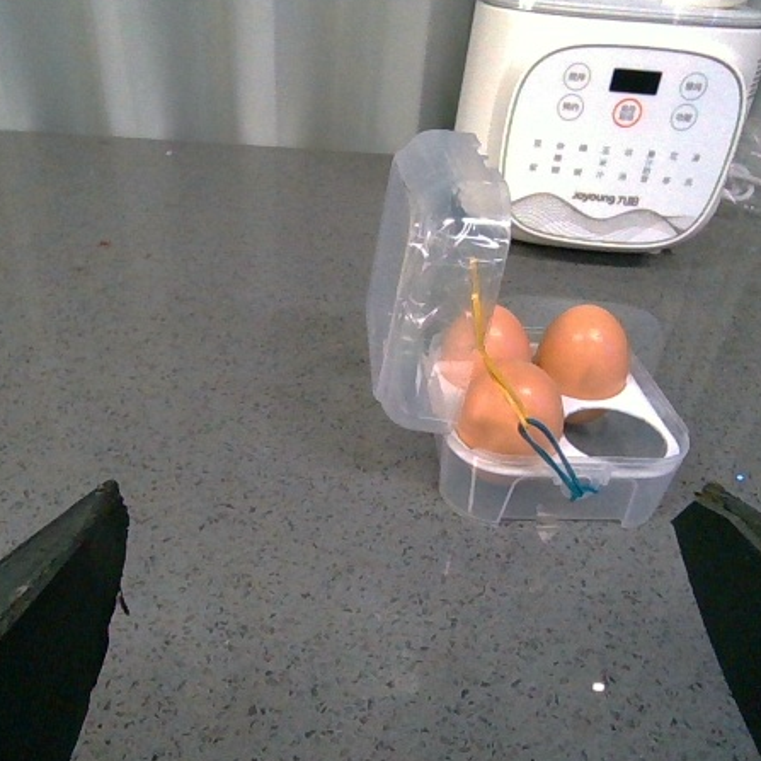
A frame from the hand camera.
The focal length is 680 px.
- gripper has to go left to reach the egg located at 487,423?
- Nope.
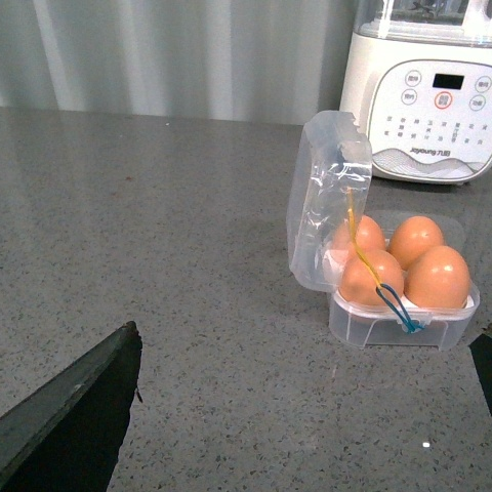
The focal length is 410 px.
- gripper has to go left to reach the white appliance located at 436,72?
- Nope.
